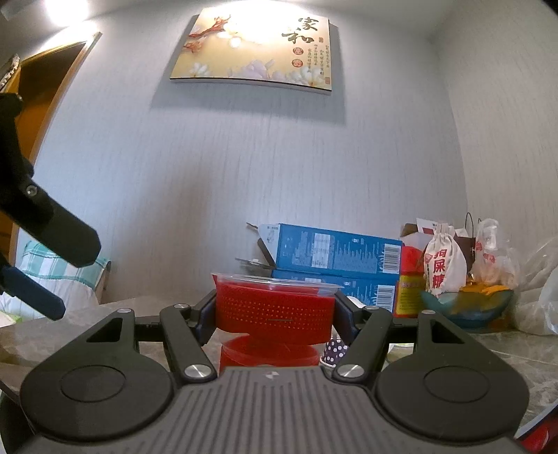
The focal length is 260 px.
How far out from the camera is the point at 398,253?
59.7 cm

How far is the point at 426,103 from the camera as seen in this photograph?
1.010m

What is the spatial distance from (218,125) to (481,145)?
1.126 m

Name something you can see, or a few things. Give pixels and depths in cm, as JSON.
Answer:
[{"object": "red perforated sleeve", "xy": [274, 307], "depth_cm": 11.4}]

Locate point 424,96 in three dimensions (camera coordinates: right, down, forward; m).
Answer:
(0.732, -0.683, 1.017)

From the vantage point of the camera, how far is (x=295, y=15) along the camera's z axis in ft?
3.290

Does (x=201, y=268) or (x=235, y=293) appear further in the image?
(x=201, y=268)

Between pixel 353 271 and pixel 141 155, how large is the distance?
837mm

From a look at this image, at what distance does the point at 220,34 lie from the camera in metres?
0.943

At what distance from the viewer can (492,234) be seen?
1.373 ft

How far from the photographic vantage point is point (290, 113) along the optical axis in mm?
931

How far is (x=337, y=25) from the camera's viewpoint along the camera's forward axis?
1.052m

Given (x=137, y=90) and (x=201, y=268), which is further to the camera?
(x=137, y=90)

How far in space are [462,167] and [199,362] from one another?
1.319 meters

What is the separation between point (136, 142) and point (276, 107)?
0.569 meters

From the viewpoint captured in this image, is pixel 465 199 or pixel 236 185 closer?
pixel 236 185

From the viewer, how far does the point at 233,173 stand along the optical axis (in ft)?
2.866

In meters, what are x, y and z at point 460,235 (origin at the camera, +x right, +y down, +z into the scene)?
(0.673, 0.005, 0.787)
